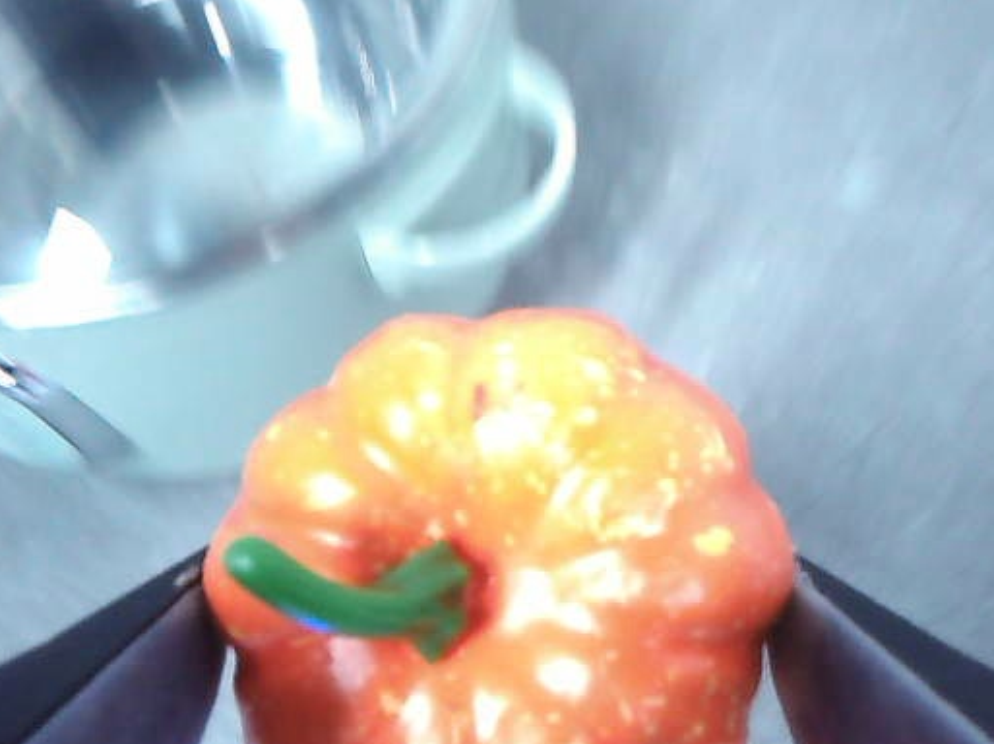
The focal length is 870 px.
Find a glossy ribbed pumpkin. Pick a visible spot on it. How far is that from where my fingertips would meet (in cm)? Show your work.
Where the fingertips would meet: pixel (497, 566), depth ≈ 13.4 cm
Glossy ribbed pumpkin: pixel (514, 607), depth ≈ 10.2 cm
Ahead = object depth - fingertip depth = 10.2 - 13.4 = -3.2 cm
Right of the fingertips ≈ 0.2 cm
Down from the fingertips ≈ -0.1 cm
Total distance = sqrt(ahead^2 + right^2 + down^2) = sqrt((-3.2)^2 + 0.2^2 + (-0.1)^2) = 3.2 cm
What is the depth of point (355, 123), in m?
0.374
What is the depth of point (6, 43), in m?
0.356
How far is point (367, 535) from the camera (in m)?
0.106
